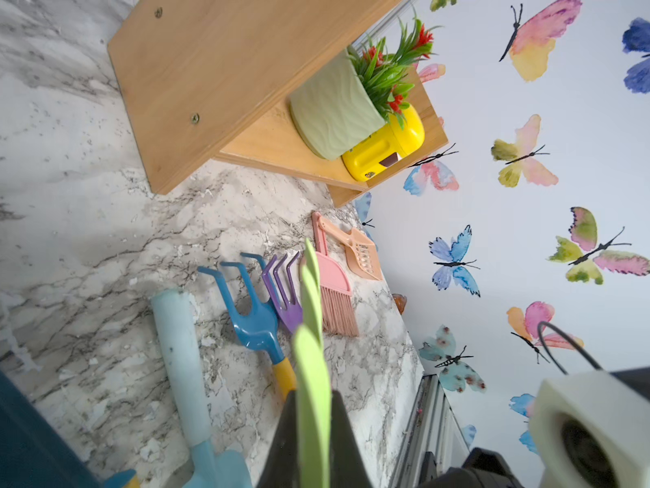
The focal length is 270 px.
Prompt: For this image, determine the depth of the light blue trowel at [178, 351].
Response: 0.188 meters

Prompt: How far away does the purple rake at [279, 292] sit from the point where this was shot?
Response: 0.312 meters

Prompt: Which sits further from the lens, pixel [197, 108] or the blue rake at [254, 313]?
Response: The blue rake at [254, 313]

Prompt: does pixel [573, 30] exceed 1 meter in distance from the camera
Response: No

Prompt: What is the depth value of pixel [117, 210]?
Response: 0.206 meters

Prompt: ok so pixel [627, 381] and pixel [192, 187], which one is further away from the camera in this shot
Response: Pixel [192, 187]

